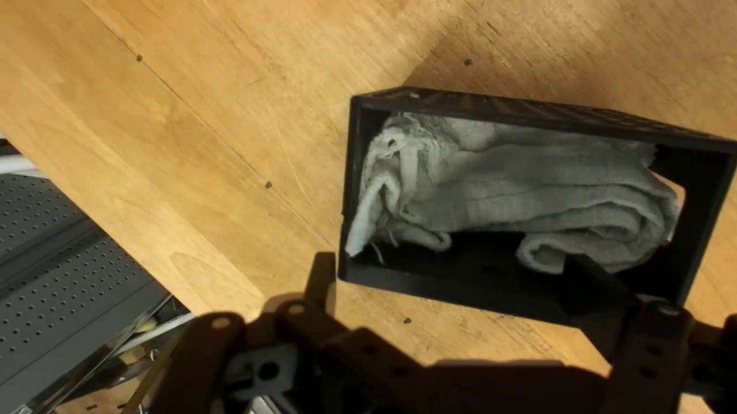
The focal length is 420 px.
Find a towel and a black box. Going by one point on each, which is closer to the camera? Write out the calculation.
Towel: at (518, 184), depth ≈ 19.6 cm
Black box: at (437, 282), depth ≈ 17.4 cm
Depths: 17.4 < 19.6
Closer to the camera: black box
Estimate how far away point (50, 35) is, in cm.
33.1
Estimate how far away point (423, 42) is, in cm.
27.3
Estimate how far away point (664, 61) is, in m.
0.248
